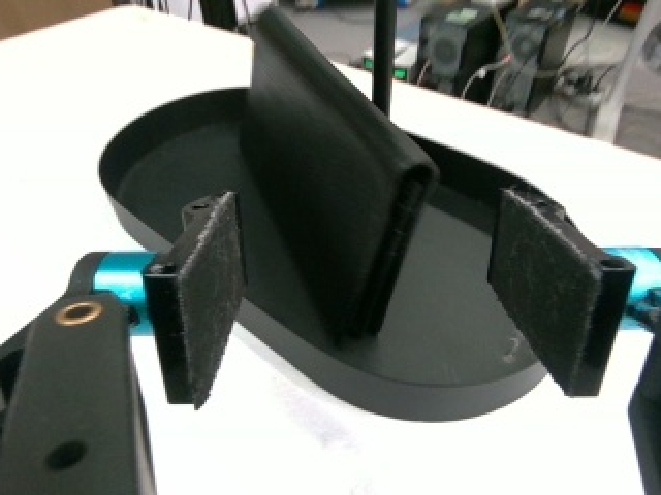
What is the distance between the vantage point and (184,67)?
0.45m

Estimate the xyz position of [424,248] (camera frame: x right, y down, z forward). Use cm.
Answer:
(5.1, 0.1, 24.6)

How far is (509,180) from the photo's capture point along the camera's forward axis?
0.803 feet

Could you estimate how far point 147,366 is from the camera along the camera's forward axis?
0.20 metres

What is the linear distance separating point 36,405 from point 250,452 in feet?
0.44

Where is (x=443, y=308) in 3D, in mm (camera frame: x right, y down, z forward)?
(54, 29, 215)

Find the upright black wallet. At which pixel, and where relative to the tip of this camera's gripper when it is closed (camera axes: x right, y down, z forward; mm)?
(329,207), offset (-10, -25, 94)

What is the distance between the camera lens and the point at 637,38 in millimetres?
1346

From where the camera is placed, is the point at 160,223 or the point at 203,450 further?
the point at 160,223

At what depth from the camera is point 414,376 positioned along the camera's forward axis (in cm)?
18.9

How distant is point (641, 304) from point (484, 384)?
0.294 feet

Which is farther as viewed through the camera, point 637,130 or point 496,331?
point 637,130

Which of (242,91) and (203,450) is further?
(242,91)

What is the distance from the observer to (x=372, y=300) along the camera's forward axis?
7.52 inches

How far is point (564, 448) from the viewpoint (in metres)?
0.17

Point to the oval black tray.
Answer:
(453, 380)

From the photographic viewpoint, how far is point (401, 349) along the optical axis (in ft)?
0.65

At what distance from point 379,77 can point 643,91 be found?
71.96 inches

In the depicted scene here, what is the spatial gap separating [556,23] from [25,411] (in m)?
1.73
